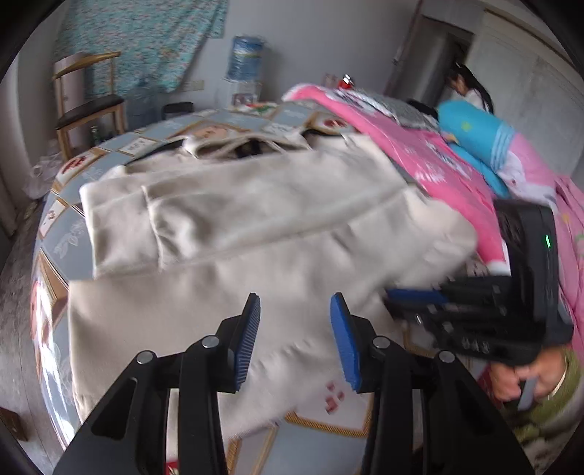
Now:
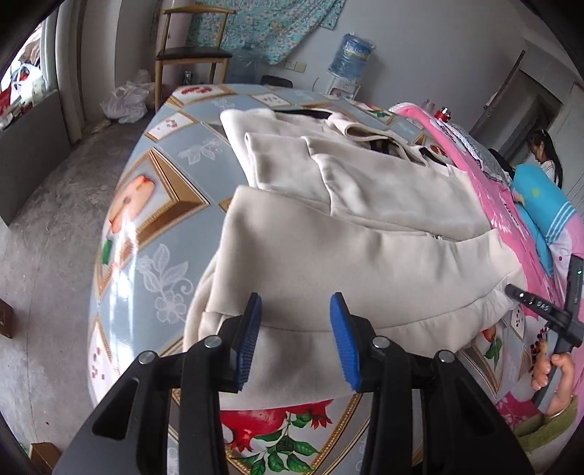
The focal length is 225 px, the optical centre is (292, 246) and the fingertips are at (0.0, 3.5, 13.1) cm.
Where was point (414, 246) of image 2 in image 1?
[263, 262]
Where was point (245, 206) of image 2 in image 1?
[74, 299]
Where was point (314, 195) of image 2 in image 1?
[141, 257]
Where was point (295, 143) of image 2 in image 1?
[131, 200]
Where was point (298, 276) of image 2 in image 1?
[131, 345]
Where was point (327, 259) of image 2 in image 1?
[154, 318]
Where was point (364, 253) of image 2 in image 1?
[194, 296]
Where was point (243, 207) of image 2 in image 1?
[73, 301]
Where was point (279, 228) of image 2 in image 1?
[103, 312]
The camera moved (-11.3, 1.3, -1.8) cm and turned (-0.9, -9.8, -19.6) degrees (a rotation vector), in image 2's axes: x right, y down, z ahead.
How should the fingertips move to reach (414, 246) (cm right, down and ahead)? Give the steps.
Match in image 1: (263, 262)
Lens distortion: too large to triangulate
Estimated depth ≈ 20.2 cm
Right of the camera ≈ 12.3 cm
Down from the camera ≈ 0.0 cm
From the fingertips = (right, down, depth) - fingertips = (12.3, 0.0, 20.2) - (0.0, 3.5, 13.1) = (12.3, -3.5, 7.1) cm
Between the fingers? no
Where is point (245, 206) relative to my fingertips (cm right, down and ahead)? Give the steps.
Match in image 1: (74, 299)
Lens distortion: too large to triangulate
Estimated depth ≈ 14.9 cm
Right of the camera = (x - centre x) × depth / focal length = (245 - 292) × 14.9 / 225 = -3.1 cm
Down from the camera = (y - centre y) × depth / focal length = (206 - 246) × 14.9 / 225 = -2.6 cm
From the fingertips = (right, down, depth) - fingertips = (-3.1, -2.6, 14.9) - (0.0, 3.5, 13.1) = (-3.1, -6.1, 1.8) cm
Between the fingers? no
